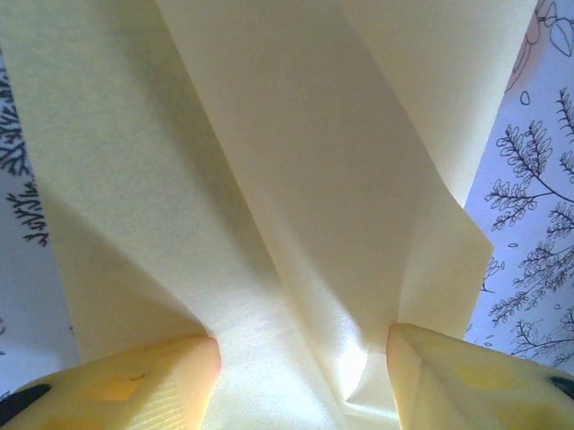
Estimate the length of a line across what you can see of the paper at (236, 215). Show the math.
Actual size ≈ 10.0 cm
Opposite edges: (47, 215), (465, 215)
Apparent size = 465 - 47 = 418 px
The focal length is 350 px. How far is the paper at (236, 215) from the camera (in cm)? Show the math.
Depth = focal length × actual size / apparent size = 350 × 10.0 / 418 = 8.4 cm
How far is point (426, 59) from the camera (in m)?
0.076
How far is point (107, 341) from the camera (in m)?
0.079
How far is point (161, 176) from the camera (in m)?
0.068
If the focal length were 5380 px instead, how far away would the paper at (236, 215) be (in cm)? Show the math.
Depth = focal length × actual size / apparent size = 5380 × 10.0 / 418 = 128.7 cm
